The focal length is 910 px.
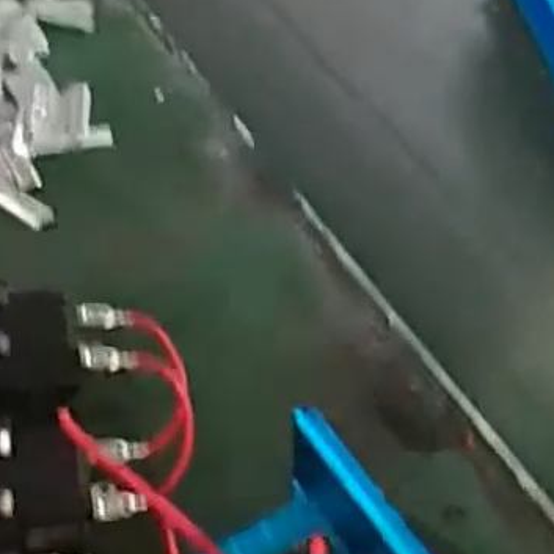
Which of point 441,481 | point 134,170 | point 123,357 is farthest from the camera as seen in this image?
point 134,170

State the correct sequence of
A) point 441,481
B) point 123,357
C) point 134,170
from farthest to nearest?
point 134,170, point 123,357, point 441,481

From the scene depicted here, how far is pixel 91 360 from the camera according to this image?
0.978ft

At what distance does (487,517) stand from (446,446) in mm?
28

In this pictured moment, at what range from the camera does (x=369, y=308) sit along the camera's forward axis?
1.070 ft

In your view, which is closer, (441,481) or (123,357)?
(441,481)

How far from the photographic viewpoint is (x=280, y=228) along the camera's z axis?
13.67 inches

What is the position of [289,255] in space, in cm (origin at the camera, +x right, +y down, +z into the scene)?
(0.5, -0.8, 33.9)

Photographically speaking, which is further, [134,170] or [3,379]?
[134,170]

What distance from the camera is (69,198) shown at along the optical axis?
368 mm

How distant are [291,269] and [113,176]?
0.288 feet

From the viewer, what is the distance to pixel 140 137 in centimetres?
39.1

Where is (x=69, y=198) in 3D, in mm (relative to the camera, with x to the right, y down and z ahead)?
(-79, -30, 368)

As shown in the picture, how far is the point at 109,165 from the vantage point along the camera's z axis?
1.246 feet

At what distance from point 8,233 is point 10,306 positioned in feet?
0.21

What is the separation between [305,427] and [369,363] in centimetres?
8.1

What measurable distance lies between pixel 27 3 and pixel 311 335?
0.24m

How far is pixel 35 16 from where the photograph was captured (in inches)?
18.07

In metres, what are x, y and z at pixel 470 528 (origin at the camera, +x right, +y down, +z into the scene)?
(0.057, 0.074, 0.258)

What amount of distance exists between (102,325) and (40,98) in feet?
0.45

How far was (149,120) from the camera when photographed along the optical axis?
0.40 meters

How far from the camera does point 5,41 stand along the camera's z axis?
1.433ft
